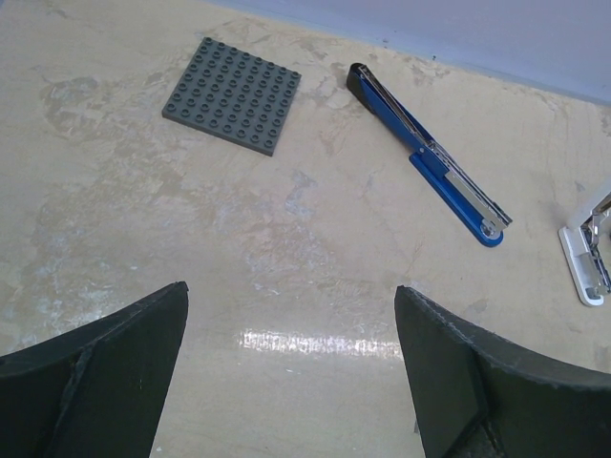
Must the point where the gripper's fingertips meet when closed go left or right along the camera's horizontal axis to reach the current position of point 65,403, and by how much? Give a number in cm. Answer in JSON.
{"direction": "left", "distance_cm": 4.0}

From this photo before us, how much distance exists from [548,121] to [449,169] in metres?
0.262

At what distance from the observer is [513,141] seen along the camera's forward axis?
0.538m

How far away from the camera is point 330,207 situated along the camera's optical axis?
0.417m

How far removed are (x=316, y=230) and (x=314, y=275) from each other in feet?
0.165

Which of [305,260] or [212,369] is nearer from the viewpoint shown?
[212,369]

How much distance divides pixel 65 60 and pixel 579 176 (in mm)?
690

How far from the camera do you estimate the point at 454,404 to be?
0.089 metres

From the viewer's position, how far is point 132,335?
99 mm

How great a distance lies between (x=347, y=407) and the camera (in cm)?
34.1

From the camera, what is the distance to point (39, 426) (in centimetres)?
6.6

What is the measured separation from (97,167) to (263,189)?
0.545ft

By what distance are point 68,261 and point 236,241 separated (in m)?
0.149

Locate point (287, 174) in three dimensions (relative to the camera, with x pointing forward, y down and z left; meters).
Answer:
(0.419, -0.065, 0.027)

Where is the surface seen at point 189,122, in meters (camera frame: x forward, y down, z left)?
(0.404, -0.119, 0.133)

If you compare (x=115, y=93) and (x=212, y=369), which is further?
(x=115, y=93)

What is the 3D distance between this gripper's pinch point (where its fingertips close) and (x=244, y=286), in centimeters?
22.0

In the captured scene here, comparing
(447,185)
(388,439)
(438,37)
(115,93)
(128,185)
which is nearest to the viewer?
(388,439)

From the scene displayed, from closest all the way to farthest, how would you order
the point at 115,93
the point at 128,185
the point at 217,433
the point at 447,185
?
1. the point at 217,433
2. the point at 128,185
3. the point at 115,93
4. the point at 447,185

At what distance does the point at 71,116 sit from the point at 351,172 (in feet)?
1.004

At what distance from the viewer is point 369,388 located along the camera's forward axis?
1.160 feet

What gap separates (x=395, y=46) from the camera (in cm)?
55.3

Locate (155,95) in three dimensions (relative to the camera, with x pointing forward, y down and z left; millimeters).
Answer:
(414, -153, 175)

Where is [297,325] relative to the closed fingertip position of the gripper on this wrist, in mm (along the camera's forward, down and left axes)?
(210, 66, 6)

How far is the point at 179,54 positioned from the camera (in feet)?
1.456

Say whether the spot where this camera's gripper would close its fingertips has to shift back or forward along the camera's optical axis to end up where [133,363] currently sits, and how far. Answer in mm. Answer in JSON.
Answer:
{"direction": "back", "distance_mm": 48}

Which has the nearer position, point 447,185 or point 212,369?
point 212,369
